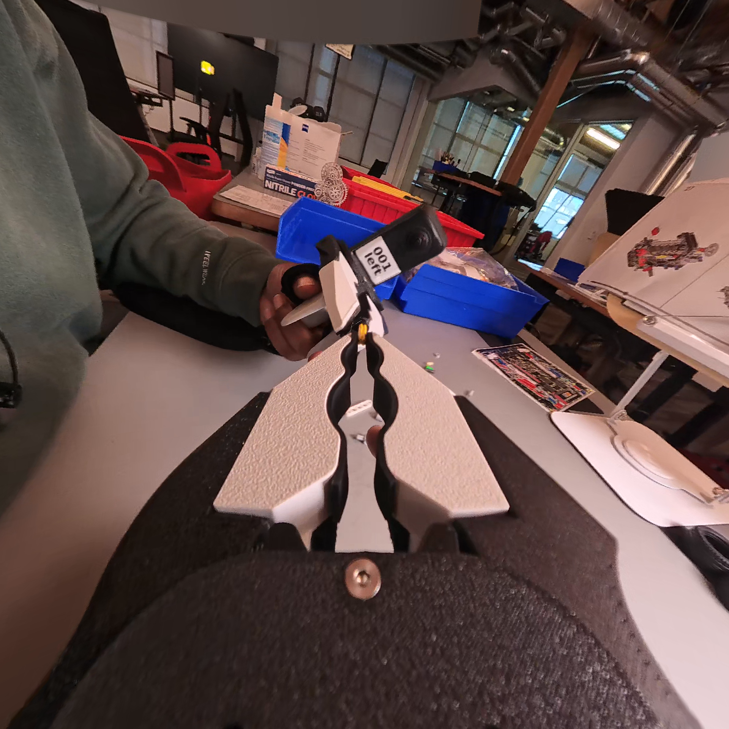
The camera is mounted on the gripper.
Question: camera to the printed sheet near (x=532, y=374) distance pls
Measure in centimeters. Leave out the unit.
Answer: 54.4

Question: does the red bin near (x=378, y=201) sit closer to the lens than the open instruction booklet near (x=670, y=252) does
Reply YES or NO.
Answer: NO

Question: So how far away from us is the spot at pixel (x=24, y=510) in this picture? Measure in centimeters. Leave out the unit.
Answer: 17.1

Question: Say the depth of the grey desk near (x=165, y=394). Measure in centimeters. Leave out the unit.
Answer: 26.4

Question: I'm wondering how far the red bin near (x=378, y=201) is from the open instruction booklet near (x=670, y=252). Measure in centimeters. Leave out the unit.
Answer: 59.5

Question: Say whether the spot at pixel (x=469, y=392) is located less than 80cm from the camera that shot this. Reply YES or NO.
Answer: YES

